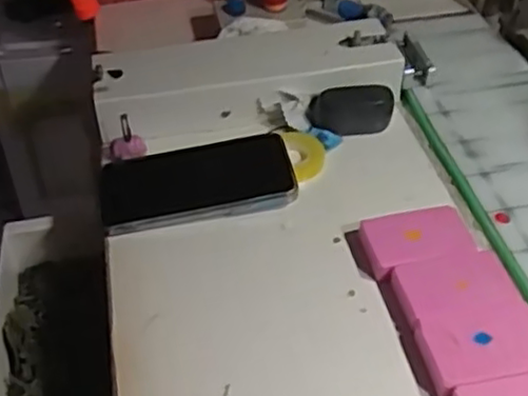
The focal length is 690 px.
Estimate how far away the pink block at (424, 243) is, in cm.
46.6
